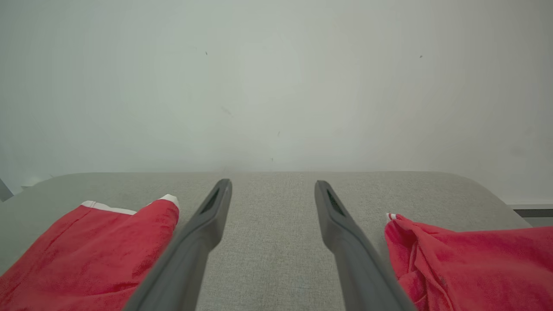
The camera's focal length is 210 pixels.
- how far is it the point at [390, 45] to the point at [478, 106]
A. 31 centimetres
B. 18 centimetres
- A. 31 centimetres
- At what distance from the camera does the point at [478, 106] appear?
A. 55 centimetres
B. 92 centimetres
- A. 55 centimetres
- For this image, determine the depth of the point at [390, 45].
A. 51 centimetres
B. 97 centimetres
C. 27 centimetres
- A. 51 centimetres
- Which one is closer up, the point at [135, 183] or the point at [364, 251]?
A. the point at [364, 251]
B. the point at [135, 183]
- A. the point at [364, 251]
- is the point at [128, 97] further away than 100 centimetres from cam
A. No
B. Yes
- A. No
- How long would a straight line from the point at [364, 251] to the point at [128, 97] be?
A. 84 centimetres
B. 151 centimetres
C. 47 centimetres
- A. 84 centimetres
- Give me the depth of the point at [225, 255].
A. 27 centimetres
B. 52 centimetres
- A. 27 centimetres
